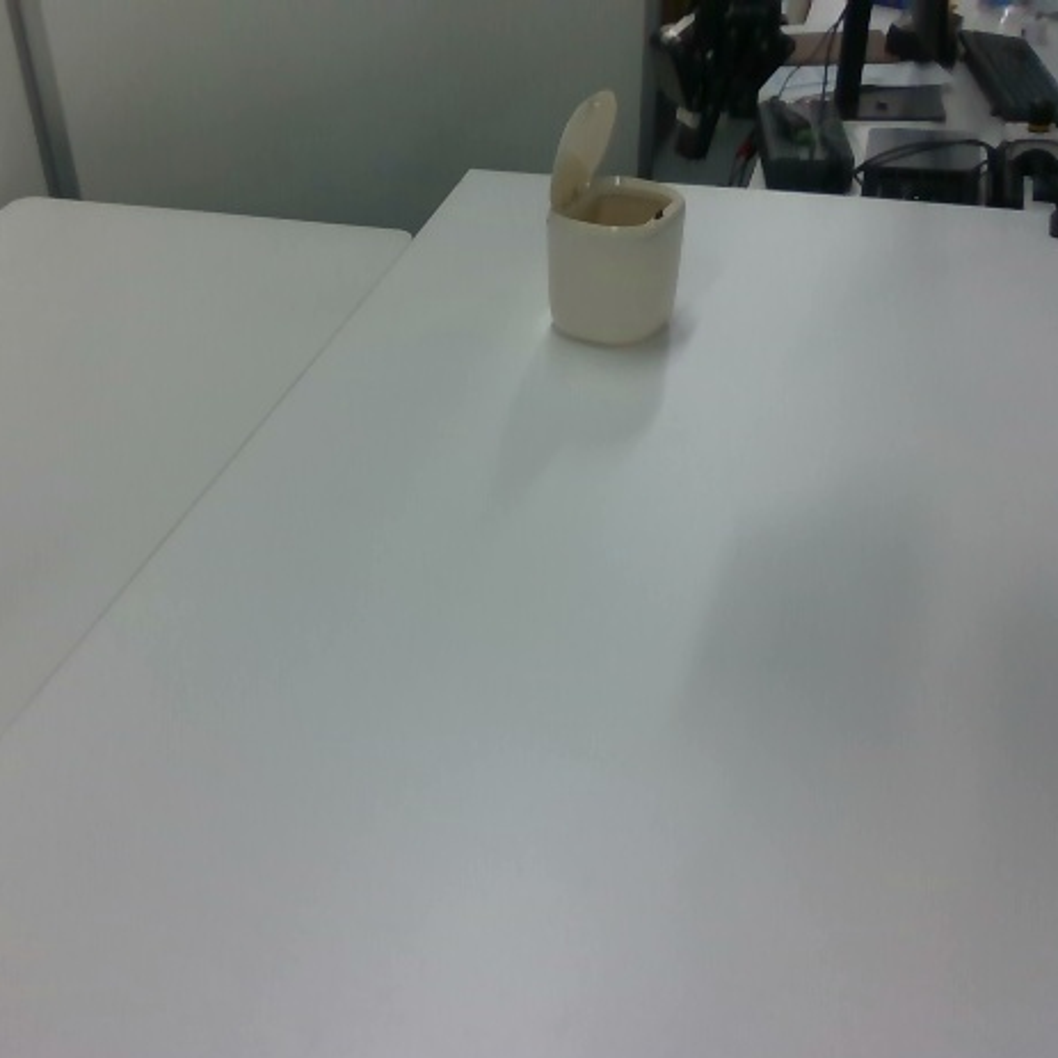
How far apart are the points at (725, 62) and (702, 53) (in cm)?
1.9
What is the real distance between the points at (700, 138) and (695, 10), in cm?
10.4
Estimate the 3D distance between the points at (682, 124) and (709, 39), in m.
0.070
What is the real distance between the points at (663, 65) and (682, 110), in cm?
5.0
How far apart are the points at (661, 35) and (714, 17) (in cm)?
3.9
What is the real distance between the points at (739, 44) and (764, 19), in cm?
2.5
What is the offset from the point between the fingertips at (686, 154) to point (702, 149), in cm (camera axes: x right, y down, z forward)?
1.0, -0.1, -1.0
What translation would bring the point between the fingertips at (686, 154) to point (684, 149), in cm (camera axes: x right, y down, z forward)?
-0.5, 0.1, -1.5
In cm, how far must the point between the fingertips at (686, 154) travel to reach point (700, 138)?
1.6
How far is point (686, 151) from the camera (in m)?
1.072
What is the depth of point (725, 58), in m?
1.020
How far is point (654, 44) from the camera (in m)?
1.007
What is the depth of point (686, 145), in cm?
106.9
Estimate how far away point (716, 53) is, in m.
1.015
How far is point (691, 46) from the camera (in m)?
1.022
